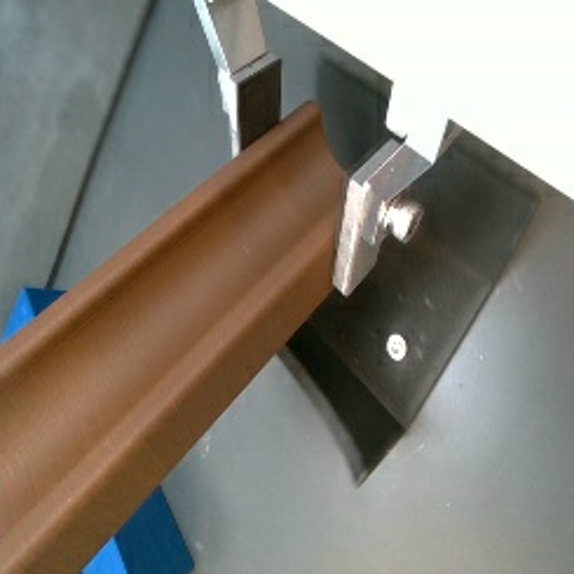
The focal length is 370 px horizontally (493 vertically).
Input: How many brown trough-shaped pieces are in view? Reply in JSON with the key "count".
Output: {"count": 1}
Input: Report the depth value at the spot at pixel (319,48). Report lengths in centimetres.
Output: about 24.2 cm
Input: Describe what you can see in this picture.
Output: A brown, trough-shaped piece is between two metal gripper fingers above a grey surface, with blue supports beneath it and a dark angled metal piece near its end.
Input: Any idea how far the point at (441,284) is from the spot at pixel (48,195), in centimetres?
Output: about 35.7 cm
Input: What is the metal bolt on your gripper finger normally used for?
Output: A bolt is normally used to fasten parts together.
